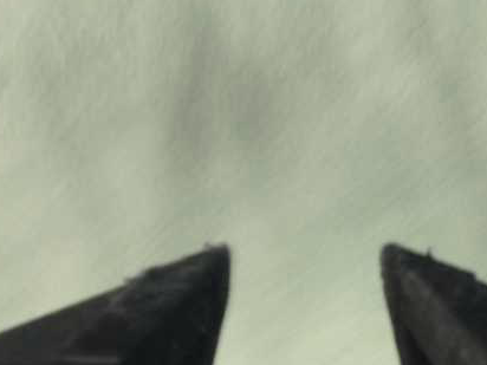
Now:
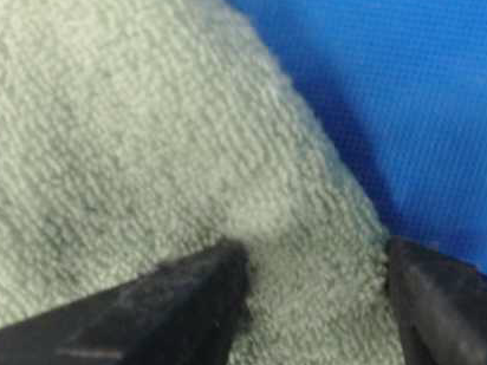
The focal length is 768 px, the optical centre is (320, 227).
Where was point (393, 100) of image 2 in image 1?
out of view
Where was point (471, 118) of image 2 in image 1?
out of view
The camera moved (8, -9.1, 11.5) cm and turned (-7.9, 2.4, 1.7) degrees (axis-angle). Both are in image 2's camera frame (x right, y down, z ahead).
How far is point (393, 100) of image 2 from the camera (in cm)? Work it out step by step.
Match in image 1: out of view, so can't triangulate
Depth ≈ 15.2 cm
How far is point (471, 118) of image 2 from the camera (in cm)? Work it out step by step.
Match in image 1: out of view, so can't triangulate
Depth ≈ 15.3 cm
